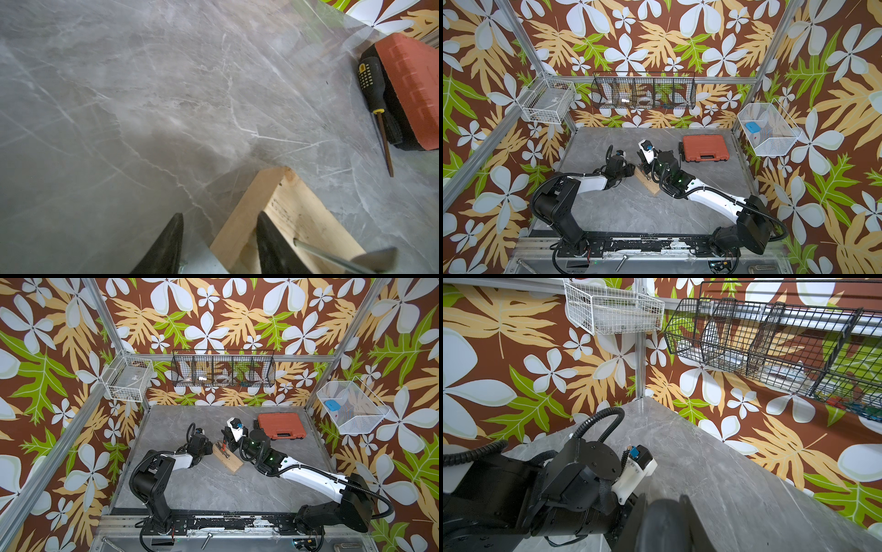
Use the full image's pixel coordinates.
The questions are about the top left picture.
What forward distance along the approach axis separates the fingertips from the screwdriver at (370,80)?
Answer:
20.9 centimetres
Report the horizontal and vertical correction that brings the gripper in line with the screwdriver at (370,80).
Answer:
Right 25.8 centimetres; up 4.8 centimetres
